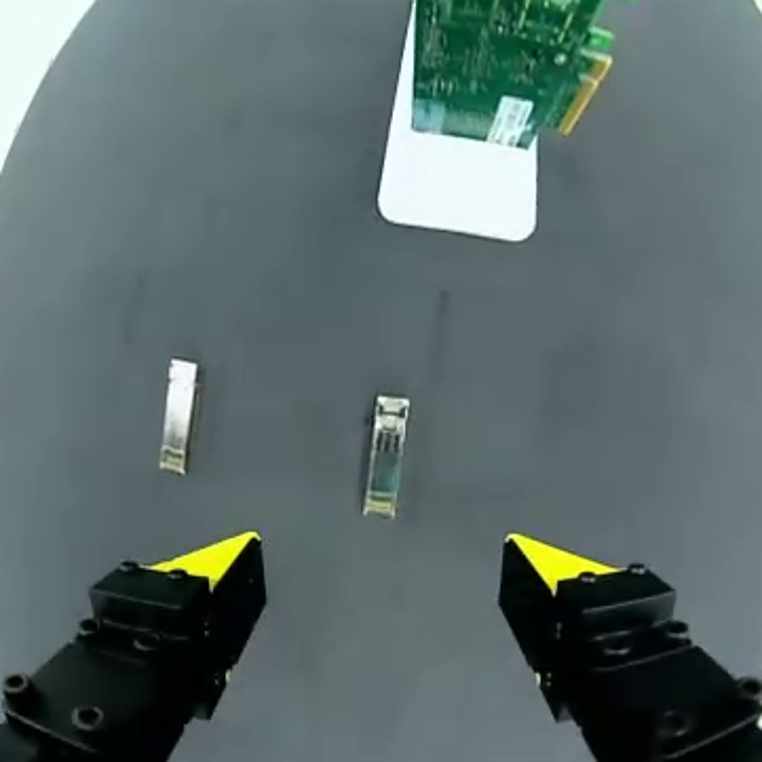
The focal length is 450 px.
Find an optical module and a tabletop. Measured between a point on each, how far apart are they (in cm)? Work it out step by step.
Optical module: pixel (385, 456), depth ≈ 20.8 cm
Tabletop: pixel (245, 180), depth ≈ 21.9 cm
Offset in the image plane ≈ 16.6 cm
Depth offset = 21.9 - 20.8 = 1.1 cm
Distance = √(offset in the image plane² + depth offset²) = √(16.6² + 1.1²) = 16.6 cm
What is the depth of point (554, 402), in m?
0.212
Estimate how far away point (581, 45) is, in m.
0.107
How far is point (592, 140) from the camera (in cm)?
22.0
